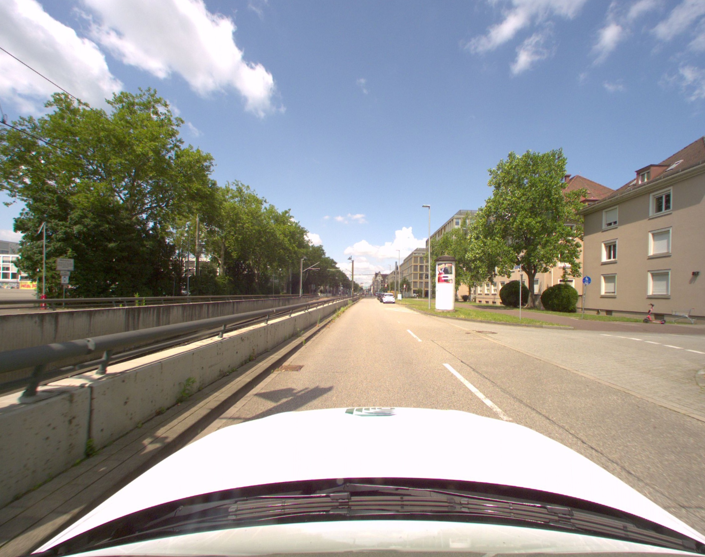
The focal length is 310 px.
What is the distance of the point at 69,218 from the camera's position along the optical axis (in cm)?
2244

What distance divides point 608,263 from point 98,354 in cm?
3477

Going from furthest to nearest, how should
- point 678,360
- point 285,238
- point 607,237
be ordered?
point 285,238, point 607,237, point 678,360

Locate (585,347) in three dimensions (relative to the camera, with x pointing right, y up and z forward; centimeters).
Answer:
(719, -210, 900)

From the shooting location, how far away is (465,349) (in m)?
8.30

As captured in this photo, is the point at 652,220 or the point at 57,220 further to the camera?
the point at 57,220

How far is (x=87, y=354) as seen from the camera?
268 centimetres

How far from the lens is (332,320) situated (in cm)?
1694

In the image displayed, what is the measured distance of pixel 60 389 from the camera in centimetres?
267

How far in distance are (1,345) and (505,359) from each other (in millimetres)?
13519

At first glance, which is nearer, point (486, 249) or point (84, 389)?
point (84, 389)

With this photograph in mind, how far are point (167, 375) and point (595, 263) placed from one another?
1387 inches

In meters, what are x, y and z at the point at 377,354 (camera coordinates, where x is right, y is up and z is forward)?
(0.66, -1.95, 7.74)

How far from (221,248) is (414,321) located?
37255mm

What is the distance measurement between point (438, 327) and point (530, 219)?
20.6 metres

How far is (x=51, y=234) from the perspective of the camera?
2331 cm

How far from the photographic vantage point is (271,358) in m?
6.65

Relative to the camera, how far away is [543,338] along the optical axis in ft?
35.4

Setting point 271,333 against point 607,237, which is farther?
point 607,237

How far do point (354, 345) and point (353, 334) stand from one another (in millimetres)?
2491

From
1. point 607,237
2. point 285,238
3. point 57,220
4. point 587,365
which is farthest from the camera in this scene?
point 285,238

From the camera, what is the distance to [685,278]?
19.7 m

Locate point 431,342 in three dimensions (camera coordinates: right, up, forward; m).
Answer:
(2.54, -2.03, 9.58)
